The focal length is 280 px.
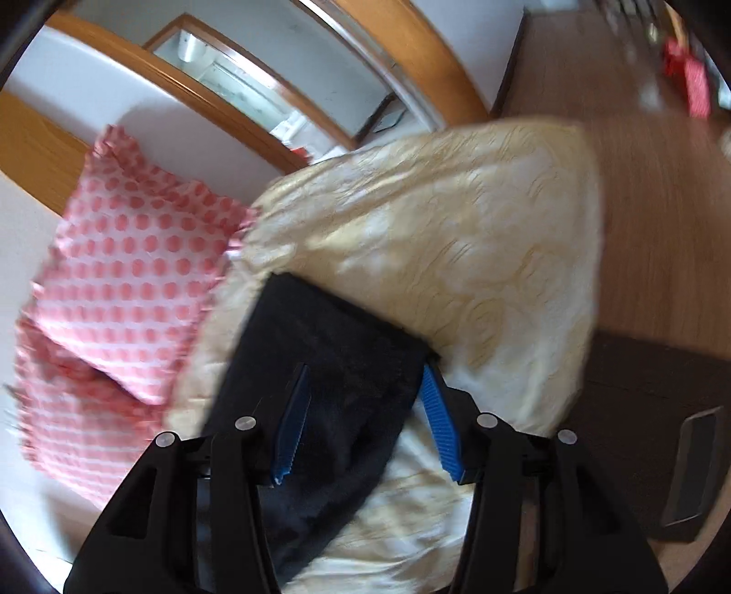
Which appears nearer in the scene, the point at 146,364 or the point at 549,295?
the point at 549,295

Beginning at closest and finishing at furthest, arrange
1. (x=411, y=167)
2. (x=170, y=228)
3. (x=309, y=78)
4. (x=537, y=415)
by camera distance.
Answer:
(x=537, y=415), (x=411, y=167), (x=170, y=228), (x=309, y=78)

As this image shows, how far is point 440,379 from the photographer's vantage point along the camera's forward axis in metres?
0.10

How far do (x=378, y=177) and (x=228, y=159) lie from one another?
50.6 centimetres

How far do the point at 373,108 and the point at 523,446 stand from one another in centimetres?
304.6

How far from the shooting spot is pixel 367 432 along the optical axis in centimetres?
12.4

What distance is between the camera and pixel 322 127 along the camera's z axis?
2.04m

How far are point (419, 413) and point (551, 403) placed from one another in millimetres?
58

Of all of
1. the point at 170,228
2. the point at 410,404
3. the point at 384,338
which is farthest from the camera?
the point at 170,228

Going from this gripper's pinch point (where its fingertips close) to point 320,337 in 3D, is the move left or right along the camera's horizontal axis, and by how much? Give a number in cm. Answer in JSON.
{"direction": "left", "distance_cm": 2.9}

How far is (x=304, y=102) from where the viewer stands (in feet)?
6.12

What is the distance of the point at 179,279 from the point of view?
1.278 ft

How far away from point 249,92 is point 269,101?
0.25 m

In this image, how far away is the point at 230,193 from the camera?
55.6cm

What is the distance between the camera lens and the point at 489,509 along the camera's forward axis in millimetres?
44

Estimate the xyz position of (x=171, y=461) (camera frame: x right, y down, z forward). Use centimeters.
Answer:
(-5.3, 4.5, 5.4)

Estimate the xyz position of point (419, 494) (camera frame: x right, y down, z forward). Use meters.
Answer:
(0.024, 0.085, 0.098)

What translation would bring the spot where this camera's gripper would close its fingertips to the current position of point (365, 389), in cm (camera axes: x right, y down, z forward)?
(-0.1, 1.0, 0.6)

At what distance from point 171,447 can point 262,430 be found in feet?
0.10

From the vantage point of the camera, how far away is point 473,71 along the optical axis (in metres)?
1.03

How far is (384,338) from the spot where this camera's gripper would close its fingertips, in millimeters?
23

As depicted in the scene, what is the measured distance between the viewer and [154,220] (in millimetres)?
360

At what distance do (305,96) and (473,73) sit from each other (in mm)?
1419

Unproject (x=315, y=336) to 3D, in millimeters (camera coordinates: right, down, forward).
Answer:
(-31, 25, 179)

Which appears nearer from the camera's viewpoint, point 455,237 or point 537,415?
point 537,415

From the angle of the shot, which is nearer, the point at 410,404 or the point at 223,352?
the point at 410,404

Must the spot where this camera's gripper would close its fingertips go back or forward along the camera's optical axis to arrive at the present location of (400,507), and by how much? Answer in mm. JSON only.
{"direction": "back", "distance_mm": 31}
